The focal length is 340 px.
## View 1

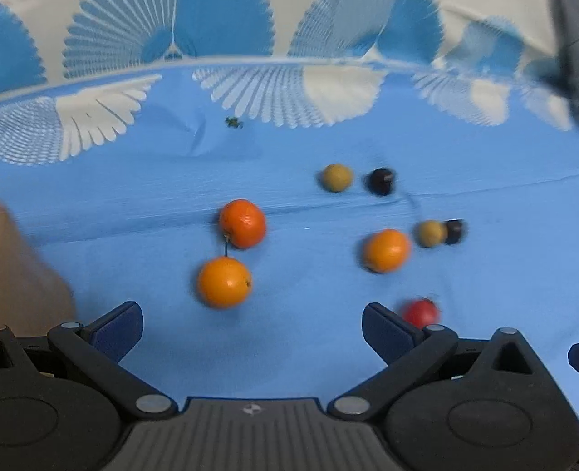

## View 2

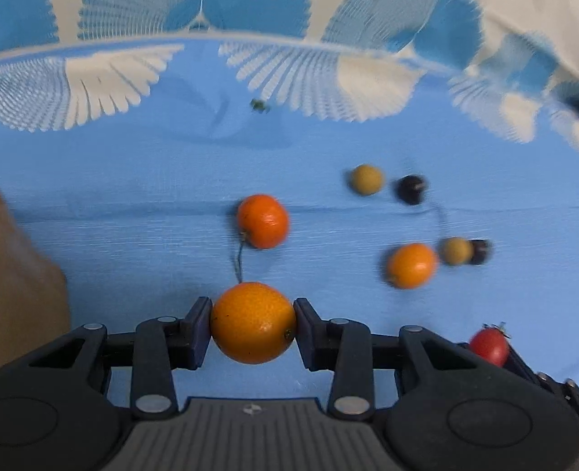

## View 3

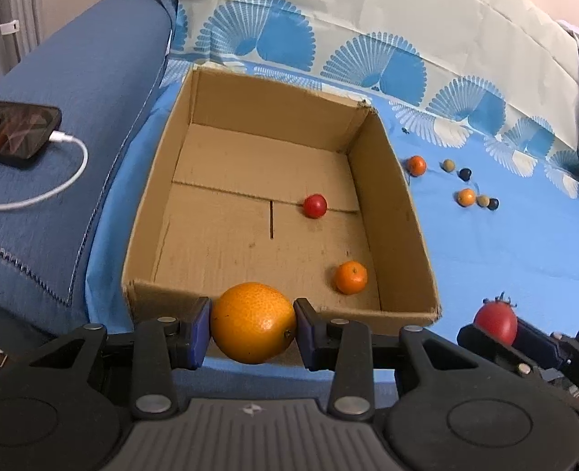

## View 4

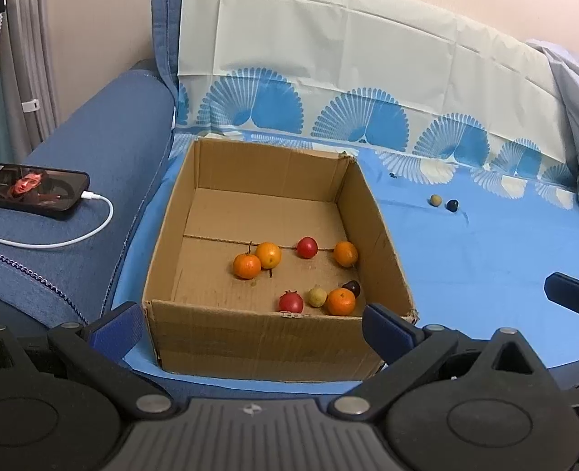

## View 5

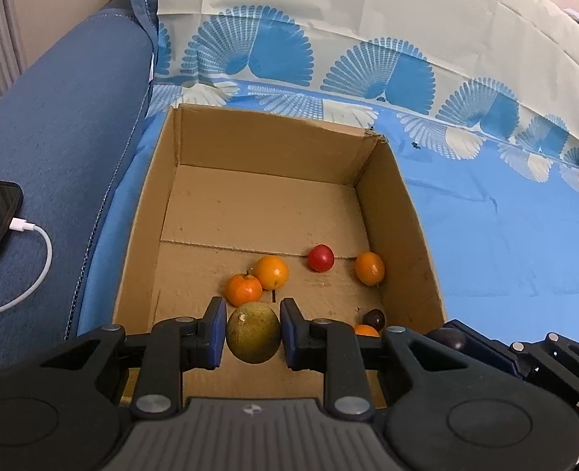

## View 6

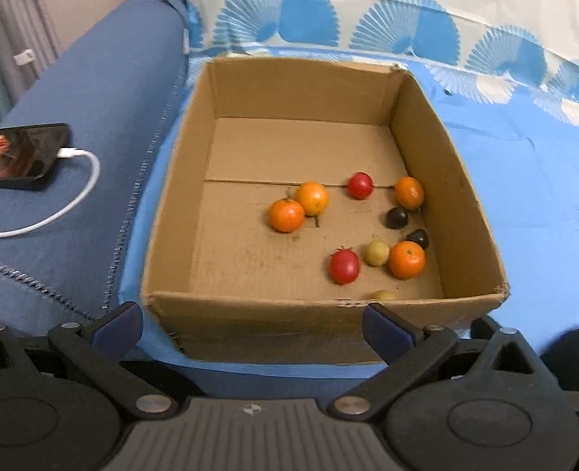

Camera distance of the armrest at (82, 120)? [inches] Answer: approx. 11.7 inches
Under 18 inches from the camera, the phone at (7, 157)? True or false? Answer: true
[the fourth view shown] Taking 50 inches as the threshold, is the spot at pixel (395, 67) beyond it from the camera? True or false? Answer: false
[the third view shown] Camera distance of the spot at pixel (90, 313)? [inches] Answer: approx. 11.2 inches
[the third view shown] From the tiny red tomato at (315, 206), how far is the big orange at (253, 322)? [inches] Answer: approx. 12.8 inches
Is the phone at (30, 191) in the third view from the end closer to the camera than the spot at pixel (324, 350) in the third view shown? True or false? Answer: false
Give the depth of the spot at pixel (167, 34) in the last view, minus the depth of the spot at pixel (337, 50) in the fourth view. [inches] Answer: -9.5 inches
